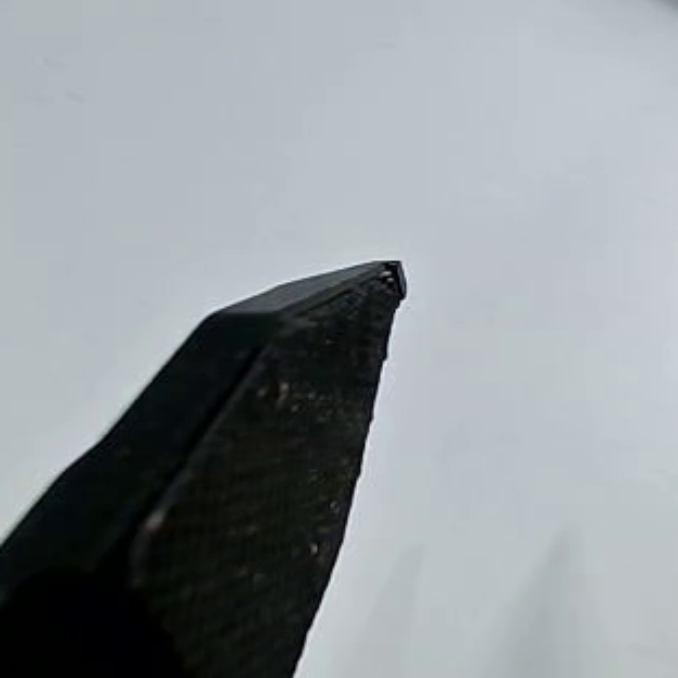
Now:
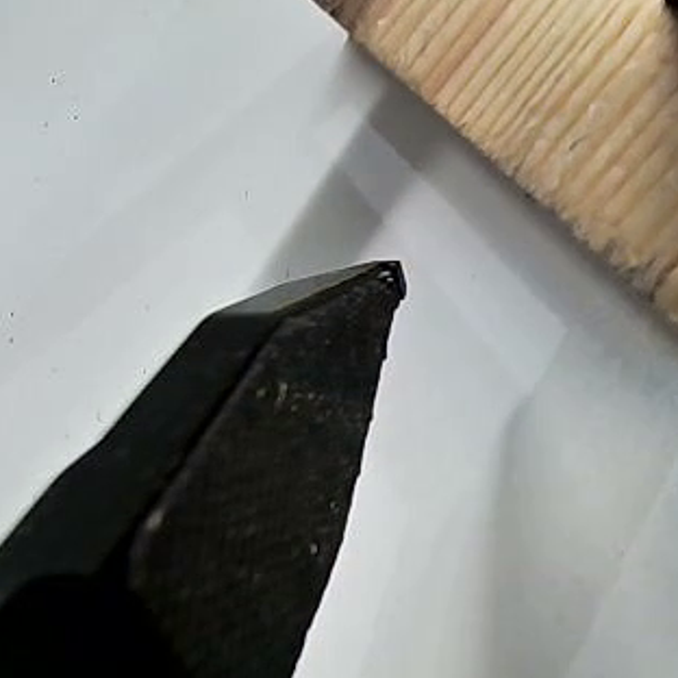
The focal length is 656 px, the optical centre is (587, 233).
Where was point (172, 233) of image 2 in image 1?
[131, 228]
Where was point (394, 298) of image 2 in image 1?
on the gripper
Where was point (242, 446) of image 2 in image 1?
on the gripper
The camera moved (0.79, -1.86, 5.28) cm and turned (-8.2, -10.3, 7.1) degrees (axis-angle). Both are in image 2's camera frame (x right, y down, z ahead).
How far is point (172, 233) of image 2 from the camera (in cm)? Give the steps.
Same point in image 1: (131, 228)
Lens distortion: small
Corrected for the turn = (131, 228) rotated by (8.2, 10.3, -7.1) degrees = (283, 183)
Disparity in x = 283 - 172 = 111 px
Pixels from centre = 283 - 587 = -304 px
Depth = (focal length × move right - pixels from centre × move ahead) / disparity = (656 × 0.79 - (-304) × 5.28) / 111 = (518.24 - (-1605.12)) / 111 = 2123.36 / 111 = 19.1 cm
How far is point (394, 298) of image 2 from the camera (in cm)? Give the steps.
Same point in image 1: it moves with the camera, so can't triangulate
Depth by eye ≈ 9.5 cm
